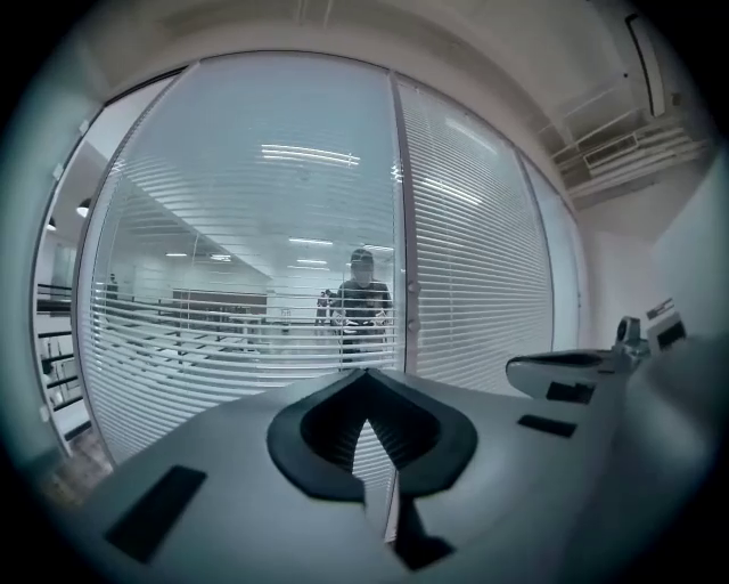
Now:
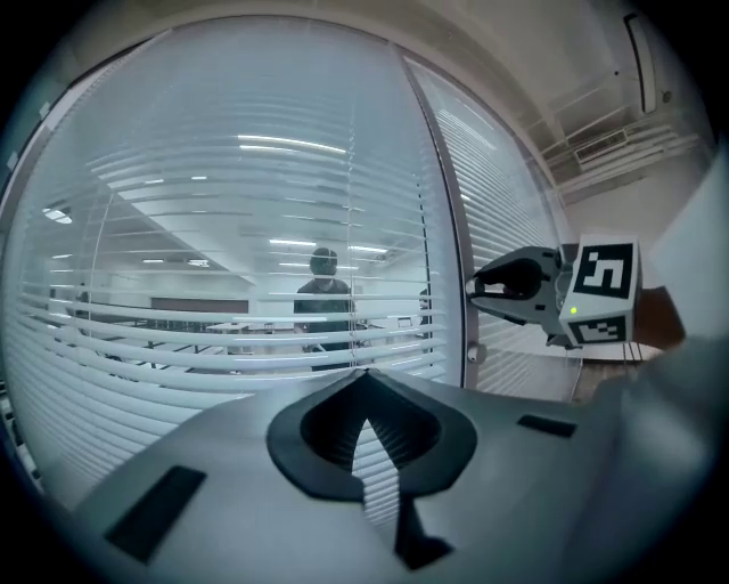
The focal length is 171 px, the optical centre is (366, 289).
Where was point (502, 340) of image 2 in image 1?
[453, 327]
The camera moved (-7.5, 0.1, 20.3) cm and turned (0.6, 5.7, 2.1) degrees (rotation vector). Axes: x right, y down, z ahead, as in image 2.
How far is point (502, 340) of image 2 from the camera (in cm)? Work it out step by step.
In image 1: (453, 327)
Lens distortion: too large to triangulate
Estimated depth: about 31.0 cm
